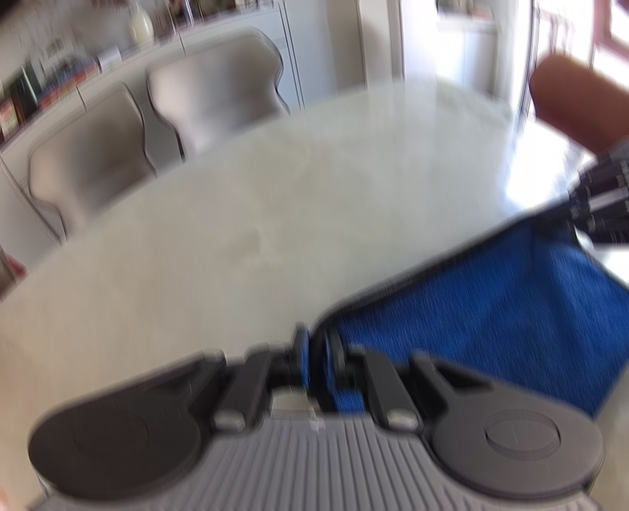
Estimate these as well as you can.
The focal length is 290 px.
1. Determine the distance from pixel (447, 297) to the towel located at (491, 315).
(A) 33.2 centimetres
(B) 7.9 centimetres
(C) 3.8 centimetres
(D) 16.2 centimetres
C
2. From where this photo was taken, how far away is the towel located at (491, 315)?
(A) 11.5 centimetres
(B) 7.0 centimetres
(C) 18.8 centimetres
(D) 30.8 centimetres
C
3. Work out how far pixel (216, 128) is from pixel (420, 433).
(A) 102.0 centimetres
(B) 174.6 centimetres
A
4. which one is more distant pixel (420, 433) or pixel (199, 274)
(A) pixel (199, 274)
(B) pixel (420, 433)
A
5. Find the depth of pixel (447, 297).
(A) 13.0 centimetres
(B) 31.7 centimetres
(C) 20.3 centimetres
C
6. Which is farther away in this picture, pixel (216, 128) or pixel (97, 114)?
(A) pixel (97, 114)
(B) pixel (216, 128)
B
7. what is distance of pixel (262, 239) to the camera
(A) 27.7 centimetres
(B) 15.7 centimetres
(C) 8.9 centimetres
A
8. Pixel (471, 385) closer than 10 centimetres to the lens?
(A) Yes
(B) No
A
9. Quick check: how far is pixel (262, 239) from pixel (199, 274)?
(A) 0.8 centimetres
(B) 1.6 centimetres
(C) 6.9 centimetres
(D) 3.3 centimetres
C
